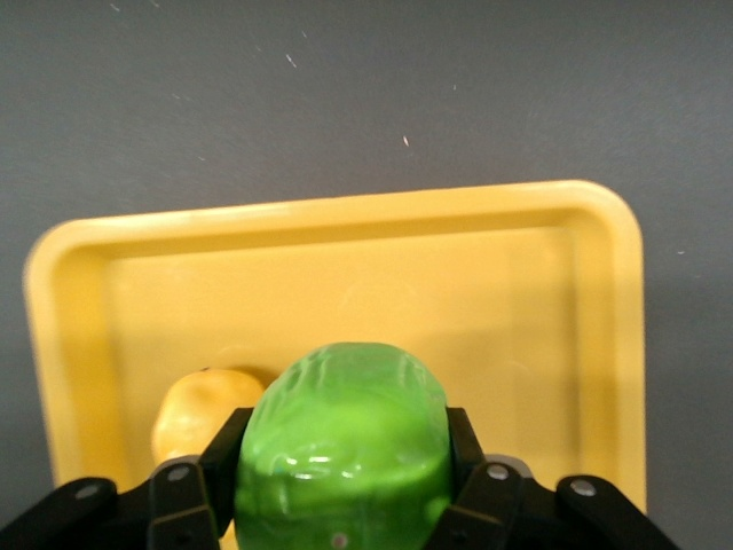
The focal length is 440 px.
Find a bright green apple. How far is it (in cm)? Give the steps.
Pixel: (343, 446)
Edges: (241, 446), (449, 446)
Apparent size = 449 - 241 = 208 px
Real size: about 5.8 cm
Depth = focal length * real size / apparent size = 440 * 5.8 / 208 = 12.3 cm
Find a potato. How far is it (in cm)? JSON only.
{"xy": [195, 415], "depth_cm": 23.0}
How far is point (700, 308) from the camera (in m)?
0.256
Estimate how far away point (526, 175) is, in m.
0.251
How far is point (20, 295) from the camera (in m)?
0.269
